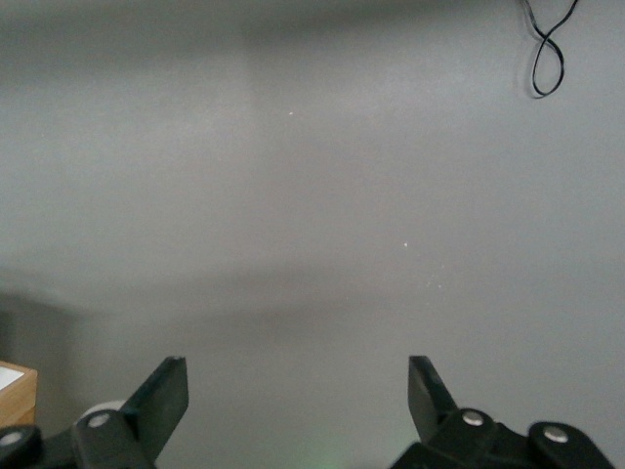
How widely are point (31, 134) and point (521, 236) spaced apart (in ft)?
2.528

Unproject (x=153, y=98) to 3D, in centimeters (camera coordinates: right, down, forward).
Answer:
(-24.0, -20.5, 55.9)

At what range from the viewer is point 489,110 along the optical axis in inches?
20.56

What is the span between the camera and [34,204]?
0.616 metres

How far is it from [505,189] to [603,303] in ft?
0.777

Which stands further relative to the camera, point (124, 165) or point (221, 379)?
point (221, 379)

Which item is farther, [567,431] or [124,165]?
[124,165]

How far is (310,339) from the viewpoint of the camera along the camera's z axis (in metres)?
0.626

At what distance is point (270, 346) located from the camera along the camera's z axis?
635mm

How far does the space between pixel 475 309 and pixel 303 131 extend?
0.380m

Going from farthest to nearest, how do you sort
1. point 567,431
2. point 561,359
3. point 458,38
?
point 561,359 → point 458,38 → point 567,431

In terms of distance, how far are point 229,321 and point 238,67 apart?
1.302ft

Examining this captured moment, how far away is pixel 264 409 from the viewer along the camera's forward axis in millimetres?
664

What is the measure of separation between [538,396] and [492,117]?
451 mm

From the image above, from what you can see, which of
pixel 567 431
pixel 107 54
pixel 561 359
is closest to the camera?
pixel 567 431

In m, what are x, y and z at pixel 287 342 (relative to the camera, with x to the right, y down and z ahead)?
(-0.046, 0.177, 0.630)

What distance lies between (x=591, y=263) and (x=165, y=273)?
66.1cm

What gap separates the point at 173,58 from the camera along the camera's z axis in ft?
1.785

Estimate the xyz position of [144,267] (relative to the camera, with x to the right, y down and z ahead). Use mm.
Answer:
(-283, 52, 623)

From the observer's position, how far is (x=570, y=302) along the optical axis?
1.880 feet

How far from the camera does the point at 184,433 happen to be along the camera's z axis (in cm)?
69.0

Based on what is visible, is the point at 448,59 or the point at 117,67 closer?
the point at 448,59

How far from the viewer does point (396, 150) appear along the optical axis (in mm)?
546
